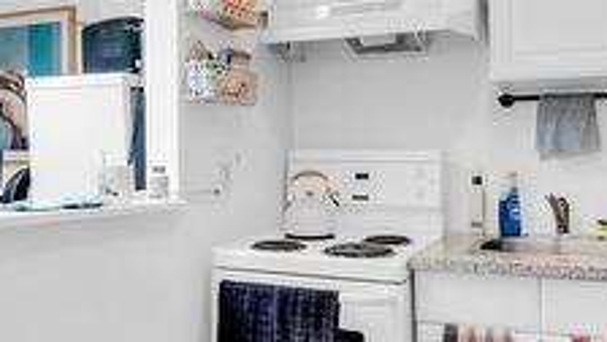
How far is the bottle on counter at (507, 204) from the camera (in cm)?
257.8
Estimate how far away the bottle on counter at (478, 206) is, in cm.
264.5
